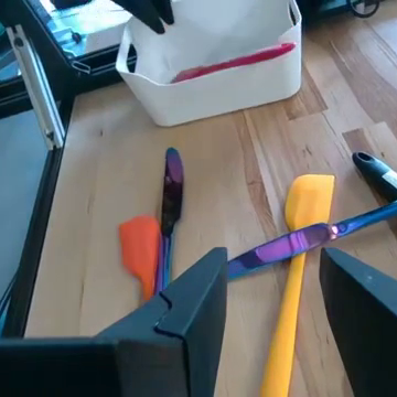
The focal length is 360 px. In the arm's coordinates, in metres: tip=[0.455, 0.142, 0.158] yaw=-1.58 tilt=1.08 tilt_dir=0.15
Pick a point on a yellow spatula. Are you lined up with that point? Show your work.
Yellow spatula: pixel (295, 259)
Where the gripper would land, going straight down: (329, 381)
Error right in the picture: about -0.012 m
Error up in the picture: about 0.086 m
Picture right, in the arm's axes = (cos(yaw), sin(yaw)) = (cos(-1.58), sin(-1.58)) = (-0.009, -1.000)
Picture up, in the arm's axes = (-sin(yaw), cos(yaw)) = (1.000, -0.009)
Move = error right * picture right + error up * picture up = -0.012 * (-0.009, -1.000) + 0.086 * (1.000, -0.009) = (0.086, 0.011) m
Target = tip + move = (0.455, 0.142) + (0.086, 0.011) = (0.541, 0.153) m
Length of the move = sqrt(0.086^2 + 0.011^2) = 0.087 m
Lined up (within 0.02 m)? 0.087 >= 0.02, so no
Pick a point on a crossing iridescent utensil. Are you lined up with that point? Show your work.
Crossing iridescent utensil: pixel (359, 221)
Where the gripper would land, going straight down: (329, 381)
Error right in the picture: about 0.041 m
Error up in the picture: about 0.106 m
Picture right, in the arm's axes = (cos(yaw), sin(yaw)) = (cos(-1.58), sin(-1.58)) = (-0.009, -1.000)
Picture up, in the arm's axes = (-sin(yaw), cos(yaw)) = (1.000, -0.009)
Move = error right * picture right + error up * picture up = 0.041 * (-0.009, -1.000) + 0.106 * (1.000, -0.009) = (0.106, -0.042) m
Target = tip + move = (0.455, 0.142) + (0.106, -0.042) = (0.561, 0.100) m
Length of the move = sqrt(0.106^2 + (-0.042)^2) = 0.114 m
Lined up (within 0.02 m)? 0.114 >= 0.02, so no
